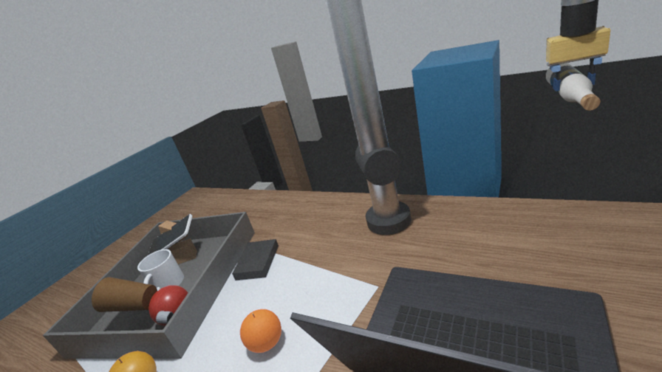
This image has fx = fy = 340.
**depth of the surface at x=577, y=31
Round it.**
Roughly 72cm.

**From the camera's viewpoint, is the surface at x=564, y=334 closer in than the phone at x=171, y=235?**
yes

**Find the depth of the cap at x=164, y=317. Round it.**
Close to 67cm.

**The surface at x=141, y=229 is it farther from camera than the cup at x=122, y=295?**
yes

**Could you estimate how far the surface at x=568, y=71 is from the camera? Round it.**
81cm from the camera.

**The surface at x=153, y=238 — depth? Round it.**
Depth: 101cm.

**At what distance from the camera does the surface at x=534, y=191 appear? Round it.**
It's roughly 202cm from the lens.

**What's the distance between the cup at x=122, y=295 and the phone at x=171, y=235? Round it.**
I'd say 23cm.

